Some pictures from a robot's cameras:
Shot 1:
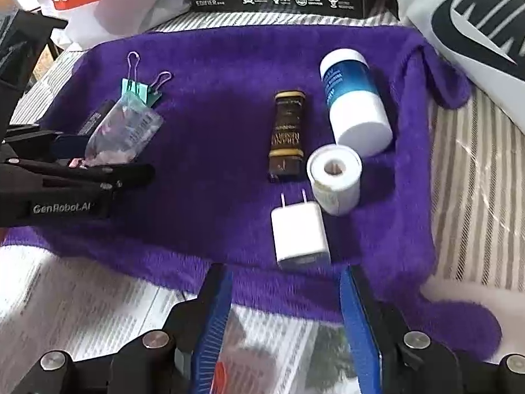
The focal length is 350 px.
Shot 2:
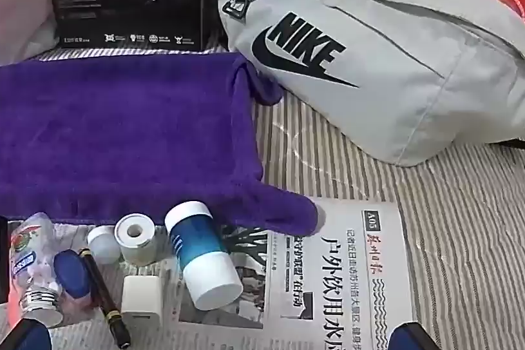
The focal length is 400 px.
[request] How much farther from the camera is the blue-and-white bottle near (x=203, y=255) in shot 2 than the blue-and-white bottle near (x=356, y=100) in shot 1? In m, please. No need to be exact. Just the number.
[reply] 0.06
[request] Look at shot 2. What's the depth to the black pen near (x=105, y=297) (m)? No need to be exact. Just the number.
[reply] 0.26
